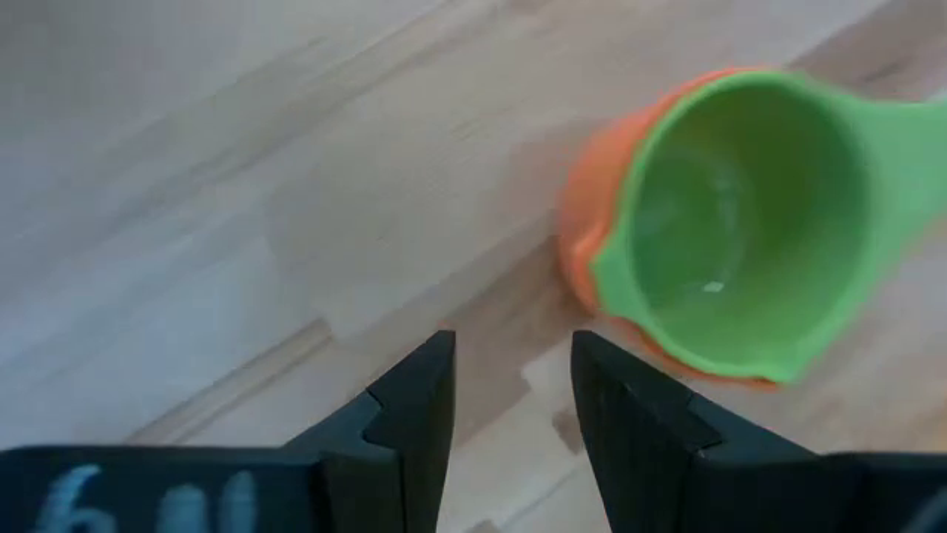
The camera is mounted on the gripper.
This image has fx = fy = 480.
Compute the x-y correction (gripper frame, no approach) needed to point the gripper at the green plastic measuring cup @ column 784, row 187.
8.4 centimeters right; 3.0 centimeters up
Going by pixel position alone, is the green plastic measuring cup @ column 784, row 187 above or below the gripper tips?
above
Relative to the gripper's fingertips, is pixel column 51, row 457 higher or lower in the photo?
lower
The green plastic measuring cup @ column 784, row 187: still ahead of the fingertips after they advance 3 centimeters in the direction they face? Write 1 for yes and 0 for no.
1
